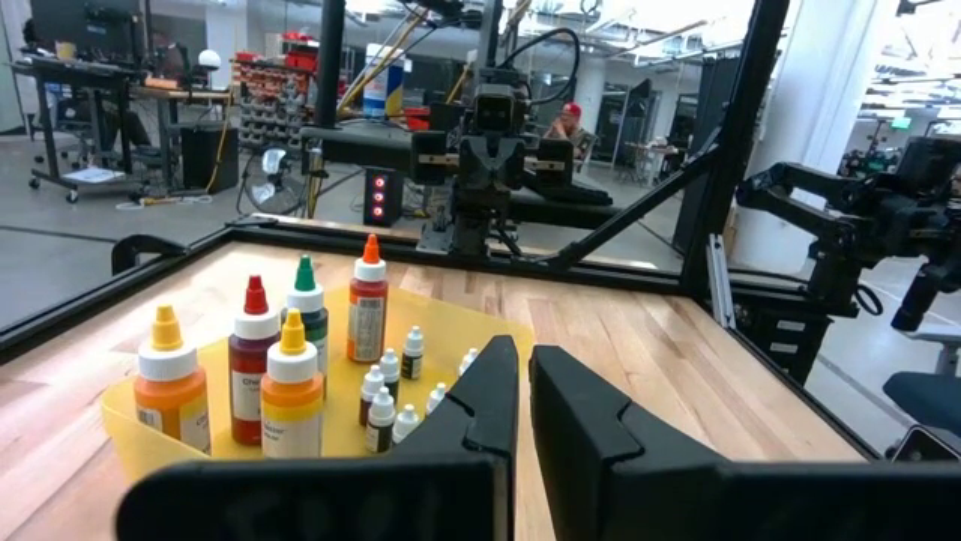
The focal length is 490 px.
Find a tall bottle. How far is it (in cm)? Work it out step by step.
Pixel: (290, 394)
Edge pixels: (262, 383), (323, 383)
Span in the image = 323 - 262 = 61 px
Real span ≈ 3.5 cm
Depth = focal length * real span / span in the image = 490 * 3.5 / 61 = 28.1 cm
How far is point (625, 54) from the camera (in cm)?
381.2
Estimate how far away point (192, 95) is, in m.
3.318
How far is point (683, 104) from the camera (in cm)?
381.7
